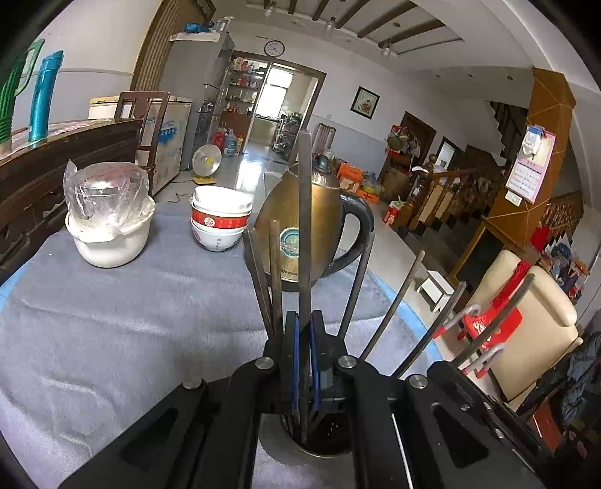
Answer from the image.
**The spot at pixel (218, 332) — depth?**
About 298 millimeters

**Looking at this photo, what's the depth of the spot at pixel (379, 245)?**
About 2438 millimeters

**Estimate the distance that separates the spot at pixel (285, 184) and the spot at pixel (330, 182).**
About 73 millimeters

**Tell me which of the spot at pixel (330, 182) and the spot at pixel (463, 262) is more distant from the lens.**
The spot at pixel (463, 262)

**Along the viewing direction, how far away is the spot at pixel (422, 215)?**
About 2818 millimeters

**Tell me how far into the scene the spot at pixel (331, 268) sits, measured from the camera.**
About 461 millimeters

**depth from camera for the spot at pixel (285, 184)**
About 357 millimeters

**What's the as-the-crow-flies distance from the spot at pixel (379, 245) to the spot at pixel (422, 215)?**
About 996 millimeters

